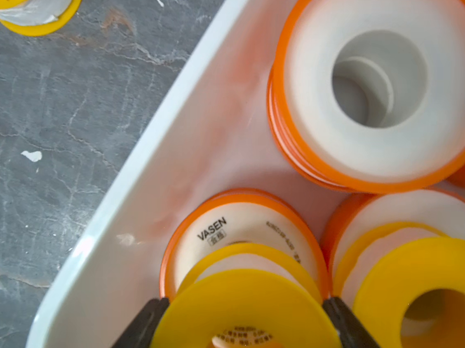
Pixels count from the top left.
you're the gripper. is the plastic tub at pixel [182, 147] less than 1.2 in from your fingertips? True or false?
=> False
